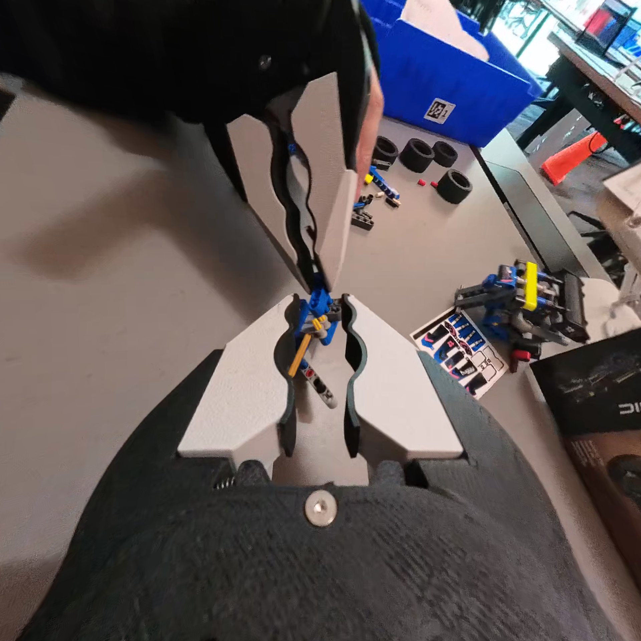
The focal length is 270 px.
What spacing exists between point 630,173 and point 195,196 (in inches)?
17.53

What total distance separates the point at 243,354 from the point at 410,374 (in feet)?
0.180

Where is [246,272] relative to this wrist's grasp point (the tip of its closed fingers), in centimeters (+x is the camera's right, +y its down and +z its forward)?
(-6.0, -2.4, 6.5)

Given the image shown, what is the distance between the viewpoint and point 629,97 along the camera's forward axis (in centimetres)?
119.0

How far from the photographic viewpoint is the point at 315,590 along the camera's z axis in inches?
1.59

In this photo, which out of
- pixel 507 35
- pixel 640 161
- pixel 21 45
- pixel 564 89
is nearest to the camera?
pixel 21 45

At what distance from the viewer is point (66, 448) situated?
0.446 ft

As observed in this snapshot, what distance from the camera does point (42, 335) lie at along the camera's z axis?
153mm

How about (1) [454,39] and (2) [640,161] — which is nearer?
(2) [640,161]

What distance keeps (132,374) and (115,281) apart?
0.066 meters

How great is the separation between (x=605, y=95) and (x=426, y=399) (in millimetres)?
2186

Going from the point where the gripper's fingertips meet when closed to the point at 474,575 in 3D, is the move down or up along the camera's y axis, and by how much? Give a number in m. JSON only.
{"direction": "down", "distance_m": 0.054}

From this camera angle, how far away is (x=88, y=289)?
0.565 ft

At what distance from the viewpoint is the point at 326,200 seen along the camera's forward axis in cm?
13.8

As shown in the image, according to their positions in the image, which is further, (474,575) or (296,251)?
(296,251)

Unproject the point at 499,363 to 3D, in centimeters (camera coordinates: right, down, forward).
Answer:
(17.8, 4.2, 26.7)

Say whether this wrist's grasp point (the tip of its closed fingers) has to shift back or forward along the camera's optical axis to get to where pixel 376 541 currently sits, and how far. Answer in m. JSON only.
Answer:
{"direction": "back", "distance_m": 0.107}

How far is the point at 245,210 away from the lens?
0.247m

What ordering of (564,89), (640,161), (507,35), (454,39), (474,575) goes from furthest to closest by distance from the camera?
(507,35) > (564,89) > (454,39) > (640,161) > (474,575)

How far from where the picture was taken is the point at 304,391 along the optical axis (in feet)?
0.623

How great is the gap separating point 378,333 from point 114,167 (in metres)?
0.258

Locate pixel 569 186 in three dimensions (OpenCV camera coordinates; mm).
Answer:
(2573, -1384, 2776)

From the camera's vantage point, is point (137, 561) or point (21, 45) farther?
point (21, 45)

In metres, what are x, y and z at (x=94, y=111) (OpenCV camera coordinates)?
(-0.203, -0.188, 0.242)

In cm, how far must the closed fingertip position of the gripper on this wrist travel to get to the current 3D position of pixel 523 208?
48.2

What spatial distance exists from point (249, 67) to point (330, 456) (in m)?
0.221

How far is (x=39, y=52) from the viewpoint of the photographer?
8.11 inches
